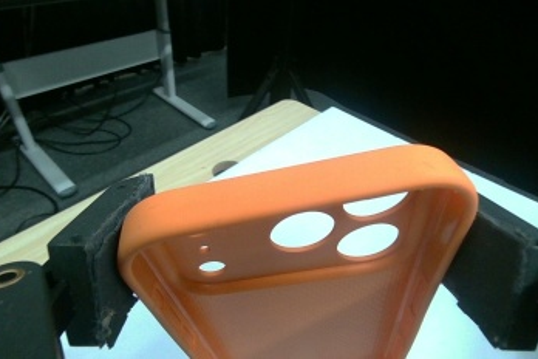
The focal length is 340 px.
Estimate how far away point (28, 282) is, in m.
0.060
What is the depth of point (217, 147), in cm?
53.3
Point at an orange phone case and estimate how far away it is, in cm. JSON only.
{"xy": [251, 296], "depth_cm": 9.3}
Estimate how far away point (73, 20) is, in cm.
143.5
